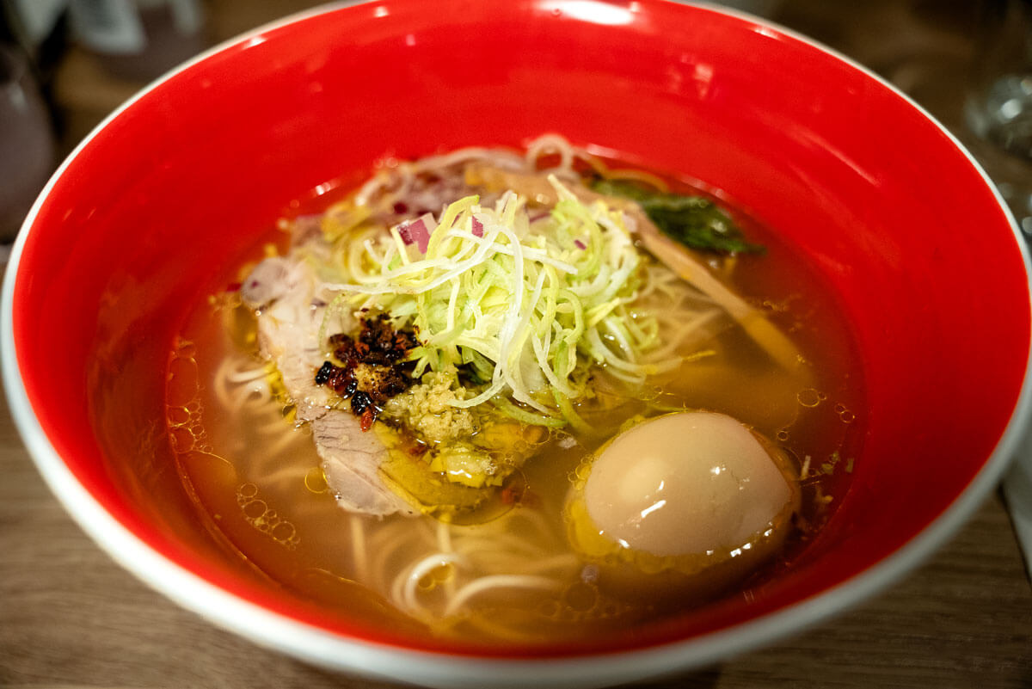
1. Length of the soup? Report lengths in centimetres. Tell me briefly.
It's 16.9 cm long.
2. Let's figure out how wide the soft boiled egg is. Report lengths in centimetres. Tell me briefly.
I'd put it at 4.0 cm.
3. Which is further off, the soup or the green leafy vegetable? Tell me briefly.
The green leafy vegetable, I'd say.
